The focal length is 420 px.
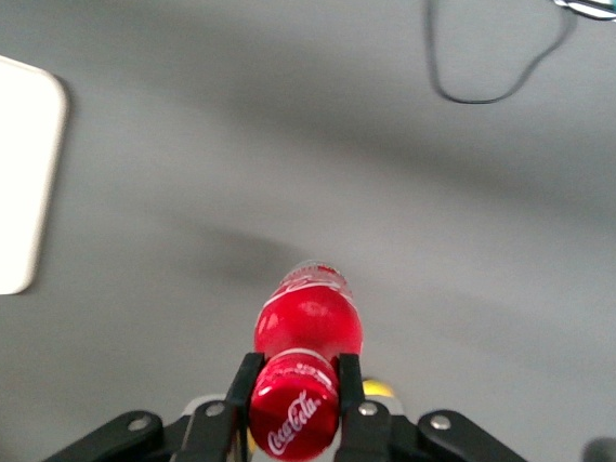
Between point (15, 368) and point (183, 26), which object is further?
point (15, 368)

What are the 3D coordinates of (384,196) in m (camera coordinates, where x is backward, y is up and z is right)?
(-0.444, 0.037, 0.082)

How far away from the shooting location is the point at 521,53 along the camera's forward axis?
41.0cm

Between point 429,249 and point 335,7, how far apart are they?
26.9cm

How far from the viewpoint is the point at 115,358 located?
0.500 metres

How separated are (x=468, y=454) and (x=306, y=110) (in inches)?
15.45

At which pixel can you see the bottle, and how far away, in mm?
[303,318], 156 mm

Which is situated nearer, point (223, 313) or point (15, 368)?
point (223, 313)

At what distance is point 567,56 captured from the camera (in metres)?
0.407

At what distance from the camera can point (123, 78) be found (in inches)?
17.67

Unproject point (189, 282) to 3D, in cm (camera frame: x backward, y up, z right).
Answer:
(-47.8, -5.9, -13.4)

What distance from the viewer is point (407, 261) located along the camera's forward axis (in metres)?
0.453

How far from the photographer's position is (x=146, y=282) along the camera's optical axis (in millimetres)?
482

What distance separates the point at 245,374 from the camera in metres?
0.134

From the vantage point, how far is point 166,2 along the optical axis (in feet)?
1.420

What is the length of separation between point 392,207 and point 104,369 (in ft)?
1.280

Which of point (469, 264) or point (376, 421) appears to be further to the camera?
point (469, 264)

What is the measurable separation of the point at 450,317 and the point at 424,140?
197 millimetres
